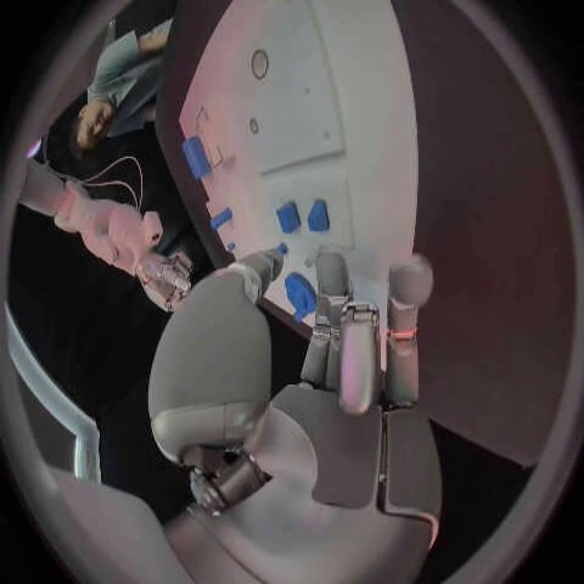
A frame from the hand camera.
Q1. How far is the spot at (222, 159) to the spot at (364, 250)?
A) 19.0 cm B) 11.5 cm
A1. A) 19.0 cm

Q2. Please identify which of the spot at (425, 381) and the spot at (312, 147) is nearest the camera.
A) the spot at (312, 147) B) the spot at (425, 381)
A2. A) the spot at (312, 147)

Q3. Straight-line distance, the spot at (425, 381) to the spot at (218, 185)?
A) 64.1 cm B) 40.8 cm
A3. B) 40.8 cm

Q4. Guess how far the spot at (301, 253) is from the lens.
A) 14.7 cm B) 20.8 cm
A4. B) 20.8 cm

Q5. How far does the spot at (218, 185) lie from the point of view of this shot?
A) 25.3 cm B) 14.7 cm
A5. A) 25.3 cm

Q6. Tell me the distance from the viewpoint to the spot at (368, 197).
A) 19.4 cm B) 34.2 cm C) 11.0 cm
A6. C) 11.0 cm

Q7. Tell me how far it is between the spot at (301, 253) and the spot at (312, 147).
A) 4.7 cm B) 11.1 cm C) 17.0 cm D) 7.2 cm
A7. B) 11.1 cm

